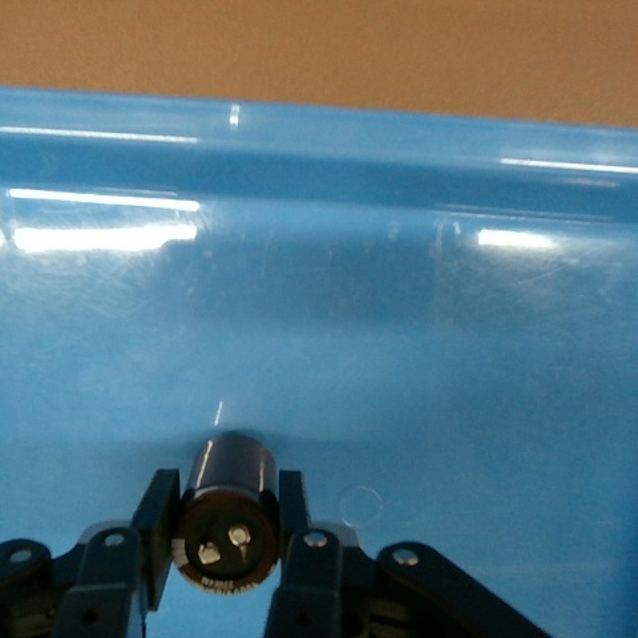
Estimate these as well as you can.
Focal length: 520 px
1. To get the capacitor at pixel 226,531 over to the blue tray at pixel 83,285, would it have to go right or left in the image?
left
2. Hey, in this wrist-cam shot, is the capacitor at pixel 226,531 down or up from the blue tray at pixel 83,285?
down
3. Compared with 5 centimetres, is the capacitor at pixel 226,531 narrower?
yes
